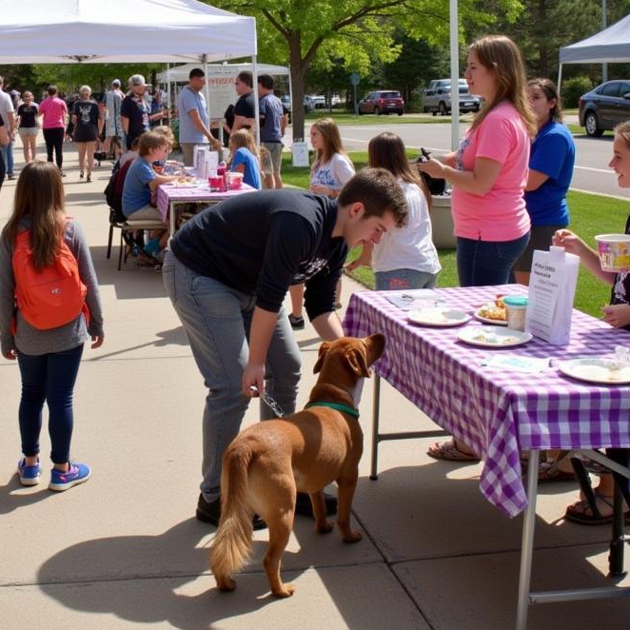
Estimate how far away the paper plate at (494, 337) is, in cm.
354.3
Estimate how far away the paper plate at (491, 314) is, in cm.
381.8
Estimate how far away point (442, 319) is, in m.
3.865
